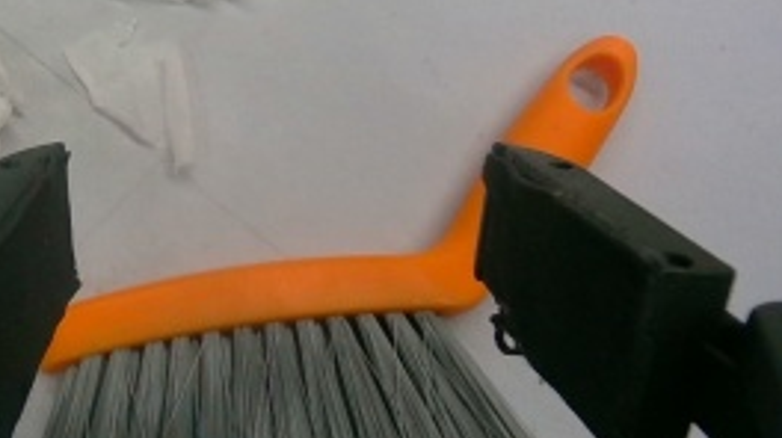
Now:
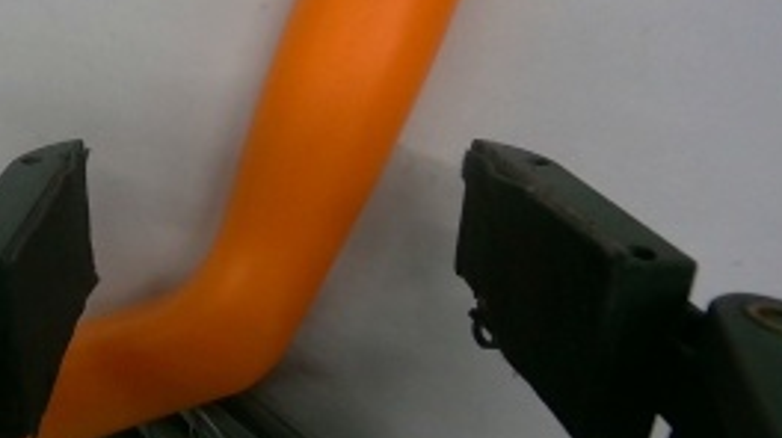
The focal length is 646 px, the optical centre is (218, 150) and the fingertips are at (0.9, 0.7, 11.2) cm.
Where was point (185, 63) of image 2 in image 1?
[431, 151]
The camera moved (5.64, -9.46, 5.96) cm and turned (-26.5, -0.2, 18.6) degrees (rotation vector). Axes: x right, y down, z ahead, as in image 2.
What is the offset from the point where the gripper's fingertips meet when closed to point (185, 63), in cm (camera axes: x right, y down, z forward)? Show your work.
Match in image 1: (431, 151)
Lens distortion: small
With the camera's turn undone = (431, 151) rotated by (26.5, 0.2, -18.6) degrees = (399, -249)
Disparity in y = -249 - 63 = -312 px
Pixels from centre = -249 - 150 = -399 px
Depth = (focal length * move down - pixels from centre * move ahead) / disparity = (646 * (-9.46) - (-399) * 5.96) / (-312) = (-6111.16 - (-2378.04)) / (-312) = -3733.12 / (-312) = 12.0 cm
Right of the camera = (x - centre x) * depth / focal length = (185 - 218) * 12.0 / 646 = -0.6 cm
Down from the camera = (y - centre y) * depth / focal length = (63 - 150) * 12.0 / 646 = -1.6 cm
Offset = (right, down, depth) - fingertips = (-0.6, -1.6, 12.0) - (0.9, 0.7, 11.2) = (-1.5, -2.3, 0.8) cm
Between the fingers? no
